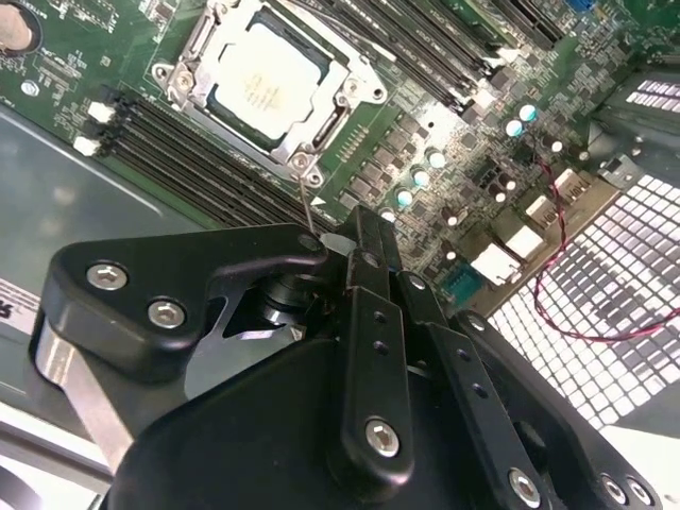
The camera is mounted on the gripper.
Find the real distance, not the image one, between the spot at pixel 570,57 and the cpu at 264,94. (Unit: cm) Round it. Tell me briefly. Just about 15 cm.
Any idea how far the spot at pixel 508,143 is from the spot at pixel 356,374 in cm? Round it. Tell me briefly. Looks like 19 cm.
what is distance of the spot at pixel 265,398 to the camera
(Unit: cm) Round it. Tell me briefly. Around 7 cm.
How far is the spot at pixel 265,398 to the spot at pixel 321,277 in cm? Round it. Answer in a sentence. That's roughly 5 cm.
